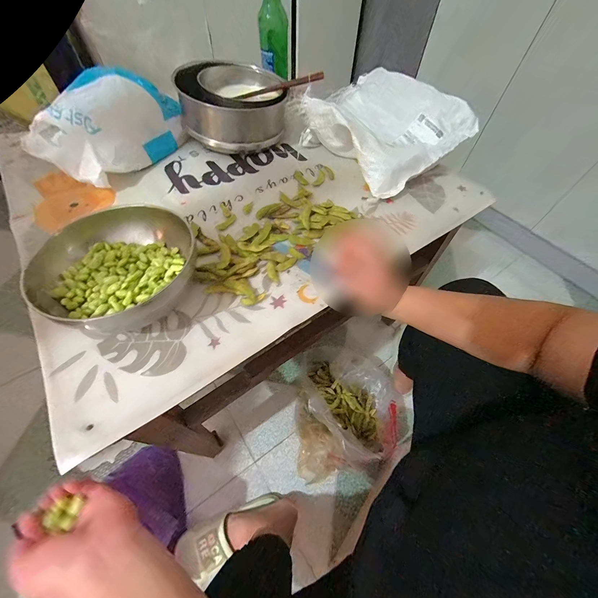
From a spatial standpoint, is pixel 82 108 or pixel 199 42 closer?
pixel 82 108

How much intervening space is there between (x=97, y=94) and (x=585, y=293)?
1588 millimetres

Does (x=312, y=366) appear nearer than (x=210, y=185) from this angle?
No

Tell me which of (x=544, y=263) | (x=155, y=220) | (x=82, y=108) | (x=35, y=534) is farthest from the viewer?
(x=544, y=263)

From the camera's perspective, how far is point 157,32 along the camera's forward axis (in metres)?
0.607

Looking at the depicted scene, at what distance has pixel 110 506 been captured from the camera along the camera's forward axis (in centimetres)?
24.8

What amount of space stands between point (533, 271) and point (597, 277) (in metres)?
0.174

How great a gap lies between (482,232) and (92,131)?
1325mm

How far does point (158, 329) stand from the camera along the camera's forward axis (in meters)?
0.332

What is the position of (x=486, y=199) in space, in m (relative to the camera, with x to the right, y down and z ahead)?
(0.351, -0.187, 0.495)

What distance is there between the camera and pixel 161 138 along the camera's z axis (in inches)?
21.58

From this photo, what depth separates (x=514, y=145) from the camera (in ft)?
2.461

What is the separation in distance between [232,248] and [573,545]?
0.523 metres

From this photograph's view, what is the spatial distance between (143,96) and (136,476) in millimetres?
818

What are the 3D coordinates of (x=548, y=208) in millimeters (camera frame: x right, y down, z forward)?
(974, -353, 1033)

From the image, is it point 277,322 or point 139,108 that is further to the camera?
point 139,108

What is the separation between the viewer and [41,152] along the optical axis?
50.4cm

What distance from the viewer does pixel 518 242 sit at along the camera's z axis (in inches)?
42.41

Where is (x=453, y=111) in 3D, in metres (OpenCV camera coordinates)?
(0.313, -0.378, 0.535)

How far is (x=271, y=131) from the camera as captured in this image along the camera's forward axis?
2.092 feet

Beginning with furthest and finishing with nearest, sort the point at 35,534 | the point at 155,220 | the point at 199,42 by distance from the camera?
the point at 199,42 → the point at 155,220 → the point at 35,534

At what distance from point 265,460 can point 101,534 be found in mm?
535

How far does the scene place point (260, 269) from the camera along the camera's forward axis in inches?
15.31
